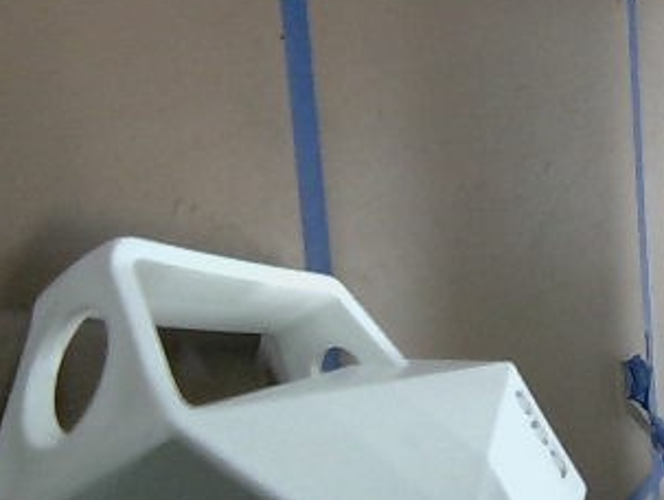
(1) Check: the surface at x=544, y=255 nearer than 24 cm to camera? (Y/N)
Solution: N
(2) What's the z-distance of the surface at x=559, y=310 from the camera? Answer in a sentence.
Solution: The surface at x=559, y=310 appears at a camera distance of 36.8 cm.
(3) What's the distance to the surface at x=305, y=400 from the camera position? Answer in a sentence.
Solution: The surface at x=305, y=400 lies at roughly 17.6 cm from the camera.
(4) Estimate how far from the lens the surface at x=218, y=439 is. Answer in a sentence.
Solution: The distance from the camera to the surface at x=218, y=439 comes out to 15.4 cm.
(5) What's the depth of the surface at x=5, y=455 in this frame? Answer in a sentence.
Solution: Relative to the camera, the surface at x=5, y=455 sits at a depth of 16.8 cm.
